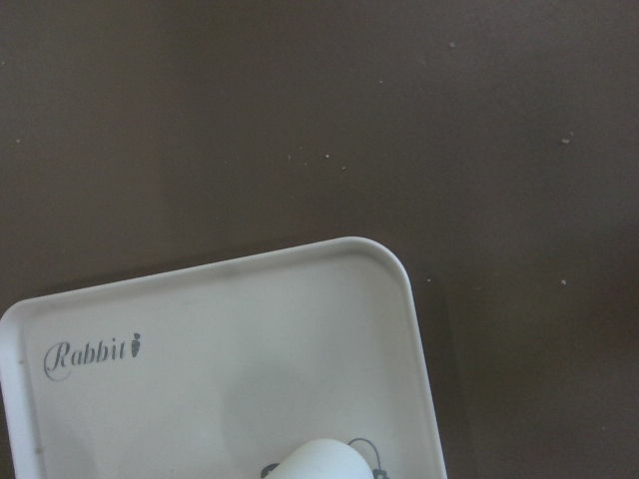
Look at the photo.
checking depth order, the spot at (18, 374) or the spot at (496, 354) nearer the camera?
[A] the spot at (18, 374) [B] the spot at (496, 354)

[B] the spot at (496, 354)

What's the range from the camera to the spot at (59, 257)?
[A] 0.34 meters [B] 0.21 meters [C] 0.55 meters

[A] 0.34 meters

Please give distance of the spot at (18, 374) from the spot at (71, 158).
[A] 0.17 meters [B] 0.08 meters [C] 0.37 meters [D] 0.04 meters

[A] 0.17 meters

What is the depth value of the spot at (71, 158)?
[A] 0.34 meters [B] 0.69 meters

[A] 0.34 meters

What's the straight distance from the spot at (460, 391) over to the spot at (340, 103)?
[A] 0.38 meters [B] 0.19 meters [C] 0.75 meters [D] 0.09 meters

[B] 0.19 meters

is the spot at (340, 103) closer than 0.2 meters to the camera
[A] No [B] Yes

[A] No

Guess how far the spot at (450, 272) is from the lens.
[A] 0.27 meters [B] 1.08 meters [C] 0.14 meters [D] 0.54 meters

[A] 0.27 meters

What's the length of the vector from the spot at (59, 257) to the spot at (496, 354)?
[A] 2.35 meters [B] 0.61 meters [C] 1.19 meters [D] 0.31 meters

[D] 0.31 meters

